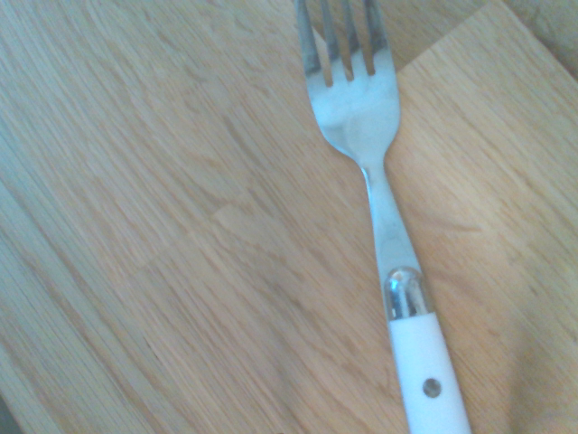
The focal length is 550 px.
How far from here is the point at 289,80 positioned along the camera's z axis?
0.16 m

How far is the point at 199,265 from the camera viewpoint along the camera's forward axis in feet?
0.50

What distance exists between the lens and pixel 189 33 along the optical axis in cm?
16.3

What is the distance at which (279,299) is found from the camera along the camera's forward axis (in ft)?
0.49

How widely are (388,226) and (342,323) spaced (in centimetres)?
2.9

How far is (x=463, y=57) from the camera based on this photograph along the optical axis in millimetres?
157

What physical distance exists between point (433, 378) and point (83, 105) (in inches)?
4.88

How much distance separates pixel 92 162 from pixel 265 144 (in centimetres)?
5.1

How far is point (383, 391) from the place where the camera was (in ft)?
0.47

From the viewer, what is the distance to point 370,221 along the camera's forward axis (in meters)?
0.15

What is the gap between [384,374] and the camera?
0.471 ft

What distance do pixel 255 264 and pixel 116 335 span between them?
4.3cm

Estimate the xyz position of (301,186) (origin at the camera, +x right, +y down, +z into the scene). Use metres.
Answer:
(0.003, -0.007, 0.153)

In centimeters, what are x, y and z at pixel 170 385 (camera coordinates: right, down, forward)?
(-3.2, 4.7, 14.9)

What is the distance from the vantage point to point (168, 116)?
16.0 centimetres

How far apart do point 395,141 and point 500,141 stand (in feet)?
0.09

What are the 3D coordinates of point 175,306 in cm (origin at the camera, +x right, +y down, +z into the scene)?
(-3.2, 2.6, 15.2)
